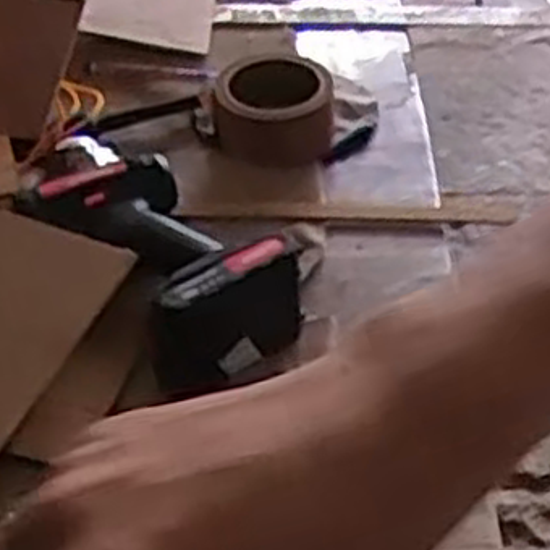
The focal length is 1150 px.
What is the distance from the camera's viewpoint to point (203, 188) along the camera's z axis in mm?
969

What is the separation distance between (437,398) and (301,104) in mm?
664

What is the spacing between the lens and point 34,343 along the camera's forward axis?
2.562ft

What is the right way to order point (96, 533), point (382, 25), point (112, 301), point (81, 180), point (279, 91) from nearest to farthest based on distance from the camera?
point (96, 533), point (112, 301), point (81, 180), point (279, 91), point (382, 25)

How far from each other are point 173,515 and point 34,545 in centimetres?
3.0

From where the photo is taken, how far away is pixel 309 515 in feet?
0.83

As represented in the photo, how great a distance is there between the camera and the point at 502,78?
103.13 inches

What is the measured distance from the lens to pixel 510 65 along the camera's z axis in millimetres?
2653

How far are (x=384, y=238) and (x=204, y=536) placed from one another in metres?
0.62

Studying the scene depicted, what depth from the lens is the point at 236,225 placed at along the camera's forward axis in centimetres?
87.4

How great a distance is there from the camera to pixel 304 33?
3.510 feet

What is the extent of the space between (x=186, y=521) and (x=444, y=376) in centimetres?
6.9

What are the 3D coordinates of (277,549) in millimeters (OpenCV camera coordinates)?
(1, 58, 250)

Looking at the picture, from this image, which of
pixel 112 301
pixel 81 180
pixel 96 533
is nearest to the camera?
pixel 96 533

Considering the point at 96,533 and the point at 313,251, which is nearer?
the point at 96,533

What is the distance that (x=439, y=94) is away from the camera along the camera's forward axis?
2.51m

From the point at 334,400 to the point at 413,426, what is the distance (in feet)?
0.07

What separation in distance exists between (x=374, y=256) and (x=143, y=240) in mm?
174

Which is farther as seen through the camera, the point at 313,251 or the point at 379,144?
the point at 379,144

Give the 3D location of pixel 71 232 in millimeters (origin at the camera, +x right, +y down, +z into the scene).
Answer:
(-136, -30, 791)

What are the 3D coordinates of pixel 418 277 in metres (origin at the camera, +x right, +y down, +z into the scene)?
(0.104, 0.002, 0.839)

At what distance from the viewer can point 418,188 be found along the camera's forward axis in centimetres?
91.0
